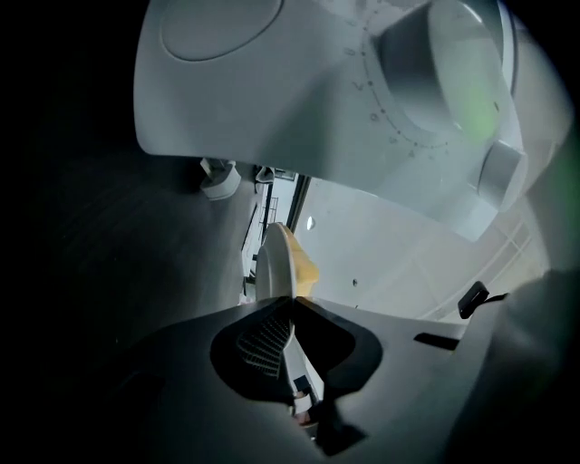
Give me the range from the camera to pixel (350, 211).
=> About 4.314m
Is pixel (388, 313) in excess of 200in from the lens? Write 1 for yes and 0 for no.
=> 0
